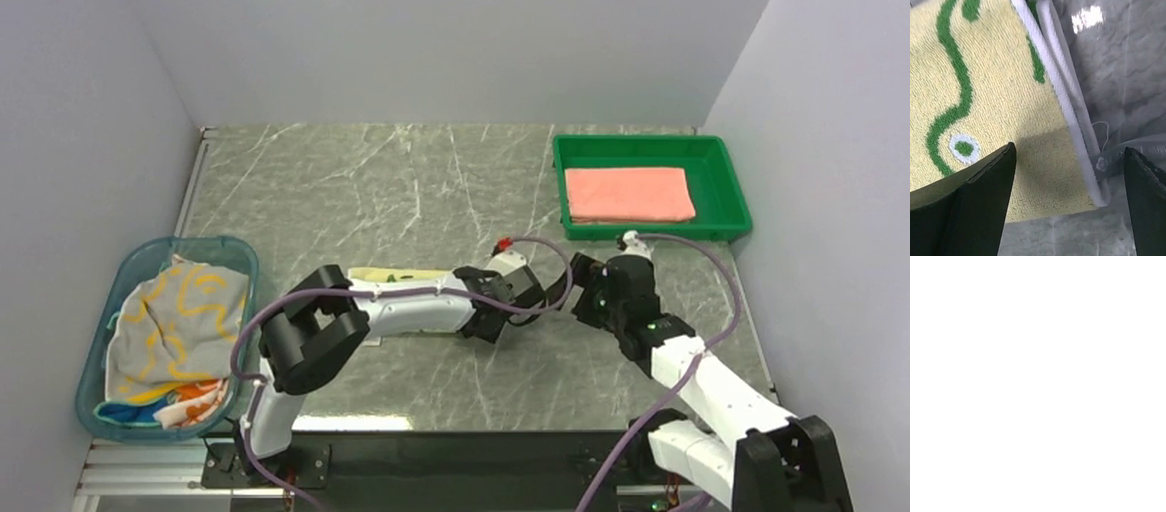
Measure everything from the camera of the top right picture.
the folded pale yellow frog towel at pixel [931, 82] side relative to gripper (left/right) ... left
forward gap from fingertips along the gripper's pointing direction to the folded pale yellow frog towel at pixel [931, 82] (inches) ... 1.2
